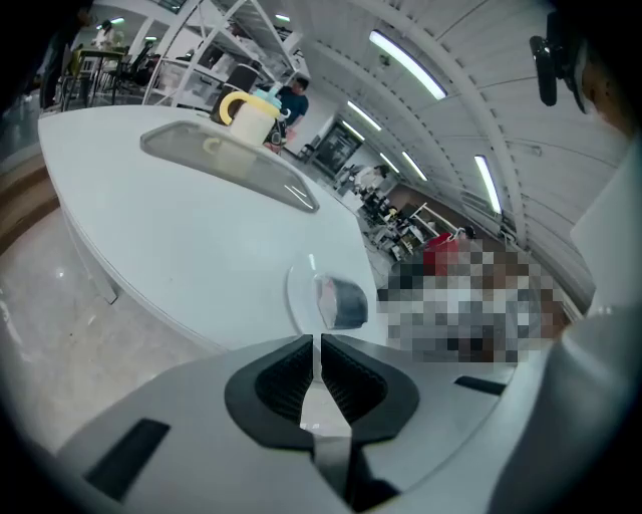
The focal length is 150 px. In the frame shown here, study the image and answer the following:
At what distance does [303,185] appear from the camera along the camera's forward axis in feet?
1.31

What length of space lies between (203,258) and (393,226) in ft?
13.31

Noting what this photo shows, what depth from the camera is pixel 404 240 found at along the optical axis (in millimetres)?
4063

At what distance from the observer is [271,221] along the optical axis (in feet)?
0.68

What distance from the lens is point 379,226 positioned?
369.3 cm

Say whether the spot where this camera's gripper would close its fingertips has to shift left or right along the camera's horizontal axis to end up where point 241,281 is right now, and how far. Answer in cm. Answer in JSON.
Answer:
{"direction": "left", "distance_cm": 7.5}

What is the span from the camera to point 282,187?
299 mm

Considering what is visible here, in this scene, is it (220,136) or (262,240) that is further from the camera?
(220,136)

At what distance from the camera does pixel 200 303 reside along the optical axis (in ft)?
0.29

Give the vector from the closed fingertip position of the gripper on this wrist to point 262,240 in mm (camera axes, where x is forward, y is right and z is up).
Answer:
(60, -75, 74)

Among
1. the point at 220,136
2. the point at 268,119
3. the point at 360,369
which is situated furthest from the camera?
the point at 268,119

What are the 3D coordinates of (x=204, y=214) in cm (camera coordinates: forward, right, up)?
(13.6, -12.2, 4.7)

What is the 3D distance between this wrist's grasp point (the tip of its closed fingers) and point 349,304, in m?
0.05

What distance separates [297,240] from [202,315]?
154 mm

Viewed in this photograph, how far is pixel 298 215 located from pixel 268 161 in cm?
23.8

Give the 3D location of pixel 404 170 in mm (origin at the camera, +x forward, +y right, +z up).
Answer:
(4439, 2946, 3053)

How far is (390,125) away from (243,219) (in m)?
5.43

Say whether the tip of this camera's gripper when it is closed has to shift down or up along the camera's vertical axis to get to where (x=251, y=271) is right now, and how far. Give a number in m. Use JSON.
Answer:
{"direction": "up", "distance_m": 0.041}

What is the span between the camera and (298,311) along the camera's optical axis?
5.34 inches

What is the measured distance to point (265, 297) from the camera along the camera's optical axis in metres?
0.13

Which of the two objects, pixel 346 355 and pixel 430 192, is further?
pixel 430 192

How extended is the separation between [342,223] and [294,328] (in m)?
0.34

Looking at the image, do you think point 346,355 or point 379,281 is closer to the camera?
point 346,355

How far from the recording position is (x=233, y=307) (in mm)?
103

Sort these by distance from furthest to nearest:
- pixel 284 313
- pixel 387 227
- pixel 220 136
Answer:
pixel 387 227 → pixel 220 136 → pixel 284 313

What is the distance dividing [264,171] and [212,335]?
13.06 inches

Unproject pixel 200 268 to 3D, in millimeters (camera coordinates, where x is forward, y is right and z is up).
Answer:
(103, -95, -8)
